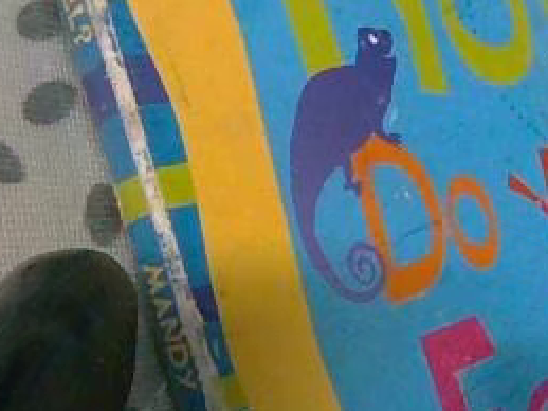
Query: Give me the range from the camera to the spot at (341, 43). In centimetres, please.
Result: 13.7 centimetres
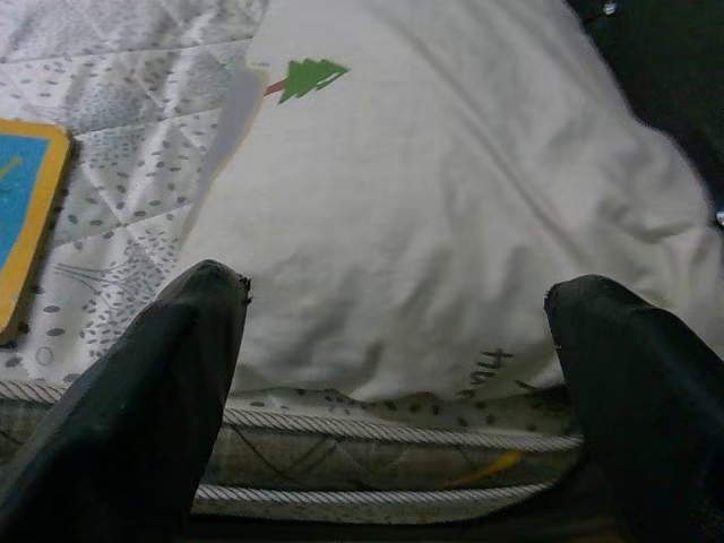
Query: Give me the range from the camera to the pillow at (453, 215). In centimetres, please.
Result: 24.7 centimetres
